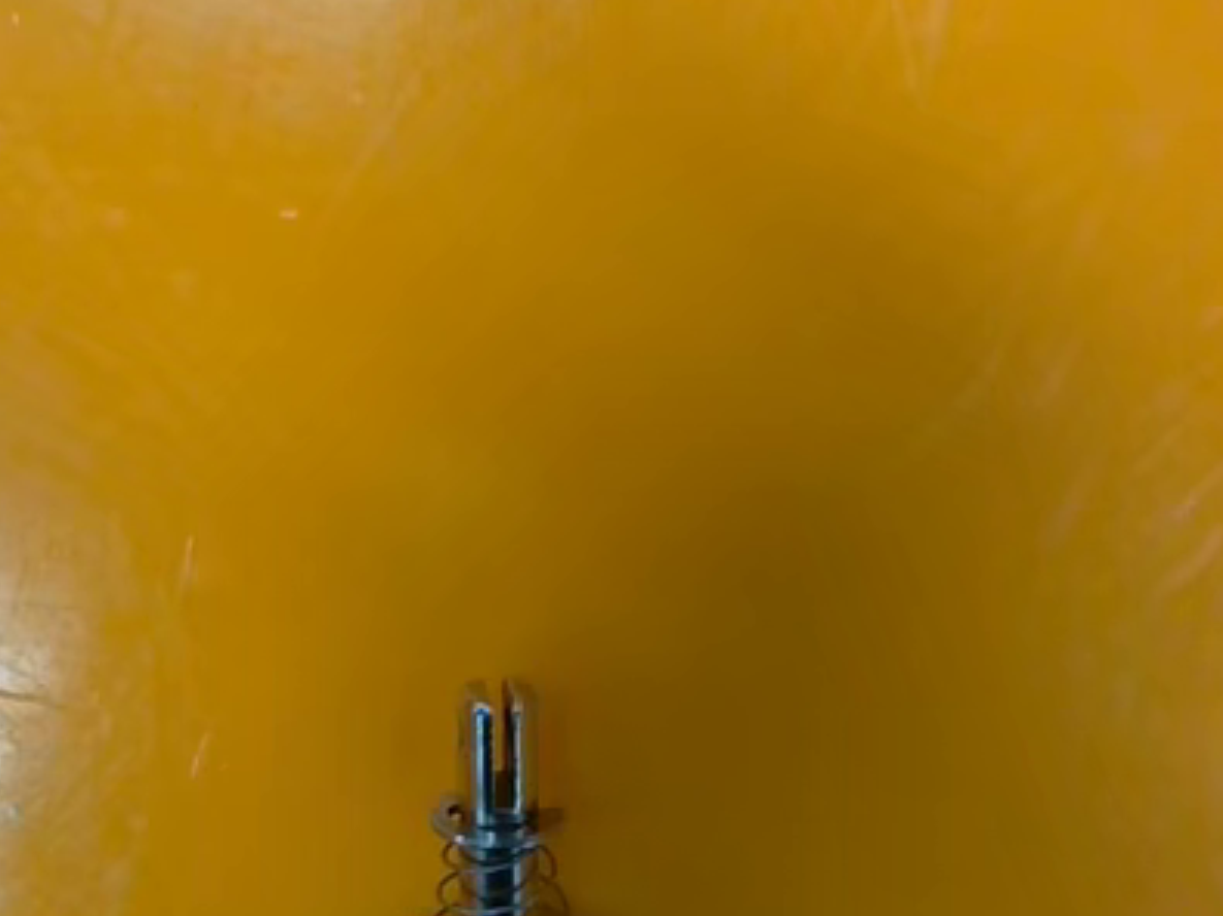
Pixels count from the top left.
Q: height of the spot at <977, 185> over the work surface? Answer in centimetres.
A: 0.0cm
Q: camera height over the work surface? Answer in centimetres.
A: 8.4cm
